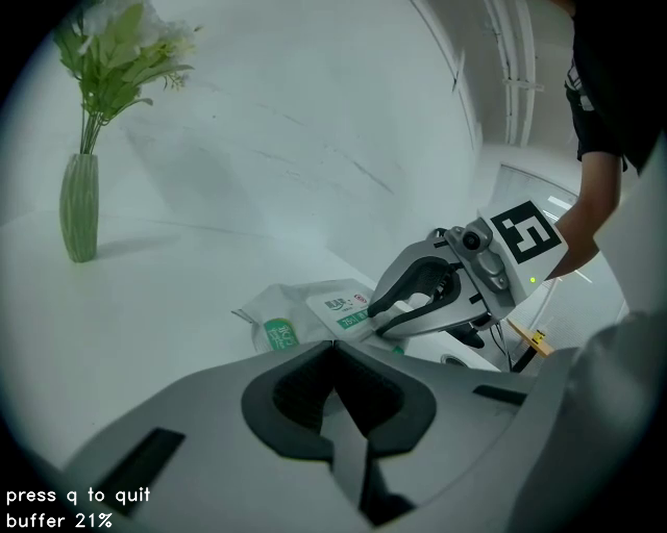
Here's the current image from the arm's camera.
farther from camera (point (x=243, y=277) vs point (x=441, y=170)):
Point (x=441, y=170).
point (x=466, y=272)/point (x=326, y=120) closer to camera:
Point (x=466, y=272).
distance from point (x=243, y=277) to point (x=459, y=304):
10.8 in.
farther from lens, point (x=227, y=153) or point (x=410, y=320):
Point (x=227, y=153).
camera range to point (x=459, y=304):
4.7 in.
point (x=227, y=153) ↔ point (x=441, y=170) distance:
53.4 in.
